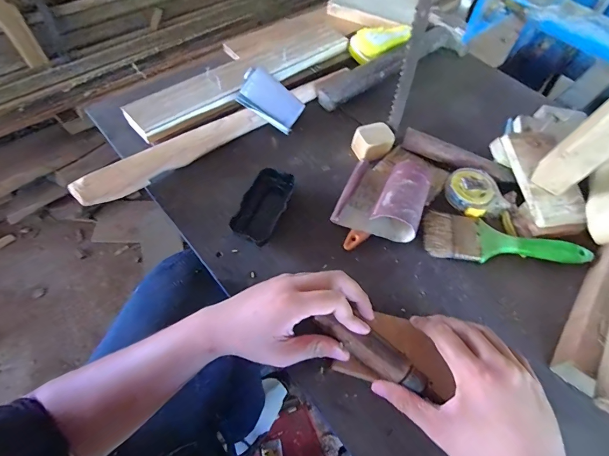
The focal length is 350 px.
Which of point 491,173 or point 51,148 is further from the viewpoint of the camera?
point 51,148

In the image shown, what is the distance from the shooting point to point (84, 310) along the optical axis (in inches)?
45.28

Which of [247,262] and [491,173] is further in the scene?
[491,173]

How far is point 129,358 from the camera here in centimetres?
35.7

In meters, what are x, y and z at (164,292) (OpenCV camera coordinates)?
(-0.203, 0.094, 0.504)

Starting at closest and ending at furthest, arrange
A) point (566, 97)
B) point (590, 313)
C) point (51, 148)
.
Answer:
point (590, 313) < point (566, 97) < point (51, 148)

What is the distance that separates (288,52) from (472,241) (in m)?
0.416

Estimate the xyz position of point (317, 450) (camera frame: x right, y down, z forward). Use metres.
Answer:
(0.029, 0.510, 0.796)

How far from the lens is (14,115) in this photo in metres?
1.149

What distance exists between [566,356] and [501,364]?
126mm

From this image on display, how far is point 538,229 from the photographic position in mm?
436

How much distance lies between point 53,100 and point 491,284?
1.420 m

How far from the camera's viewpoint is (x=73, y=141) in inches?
52.14

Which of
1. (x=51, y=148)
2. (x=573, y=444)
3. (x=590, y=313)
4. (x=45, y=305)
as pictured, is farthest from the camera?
(x=51, y=148)

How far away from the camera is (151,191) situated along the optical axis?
18.22 inches

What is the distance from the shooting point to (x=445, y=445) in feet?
0.912

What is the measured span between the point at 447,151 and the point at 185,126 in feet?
1.232

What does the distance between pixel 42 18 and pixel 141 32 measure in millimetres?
312

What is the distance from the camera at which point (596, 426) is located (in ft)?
1.116

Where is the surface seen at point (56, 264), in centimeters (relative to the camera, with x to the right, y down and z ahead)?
(-83.8, 12.3, 117.8)

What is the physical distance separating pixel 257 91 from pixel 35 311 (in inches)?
42.80

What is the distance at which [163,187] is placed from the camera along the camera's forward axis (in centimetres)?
47.0

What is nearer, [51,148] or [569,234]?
[569,234]
